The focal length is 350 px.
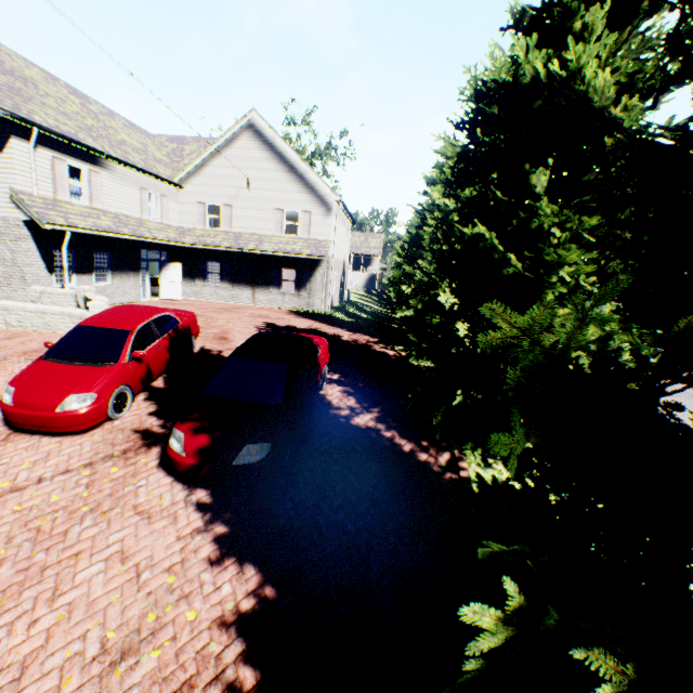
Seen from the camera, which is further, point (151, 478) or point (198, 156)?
point (198, 156)

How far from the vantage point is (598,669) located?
1910 millimetres

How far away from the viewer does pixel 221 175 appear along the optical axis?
21312 mm

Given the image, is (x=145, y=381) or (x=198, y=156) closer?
(x=145, y=381)

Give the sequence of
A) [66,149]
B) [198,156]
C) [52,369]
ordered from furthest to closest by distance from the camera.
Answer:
[198,156], [66,149], [52,369]

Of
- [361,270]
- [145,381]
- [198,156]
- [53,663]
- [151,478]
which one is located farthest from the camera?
[361,270]

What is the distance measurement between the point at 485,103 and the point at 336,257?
45.6 feet

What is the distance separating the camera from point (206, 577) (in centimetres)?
439

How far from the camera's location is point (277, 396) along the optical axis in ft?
21.0

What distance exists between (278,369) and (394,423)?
300 centimetres

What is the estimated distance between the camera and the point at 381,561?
478 centimetres

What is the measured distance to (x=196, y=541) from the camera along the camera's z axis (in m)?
4.84

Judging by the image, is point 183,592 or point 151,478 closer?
point 183,592

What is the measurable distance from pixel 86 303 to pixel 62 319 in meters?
2.86

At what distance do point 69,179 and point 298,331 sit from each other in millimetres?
12003

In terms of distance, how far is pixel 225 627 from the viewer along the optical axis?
3.90m

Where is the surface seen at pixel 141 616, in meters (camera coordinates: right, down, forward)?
(-2.33, 3.07, 3.93)

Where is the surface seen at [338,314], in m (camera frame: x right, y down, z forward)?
(-0.51, -2.02, 21.94)

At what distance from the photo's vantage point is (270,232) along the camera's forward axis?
2169 centimetres

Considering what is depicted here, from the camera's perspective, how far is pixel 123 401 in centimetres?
738

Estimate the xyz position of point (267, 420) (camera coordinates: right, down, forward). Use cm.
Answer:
(-135, 127, 595)

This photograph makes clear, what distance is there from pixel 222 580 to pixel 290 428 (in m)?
2.51

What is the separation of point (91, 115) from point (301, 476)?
74.4 feet
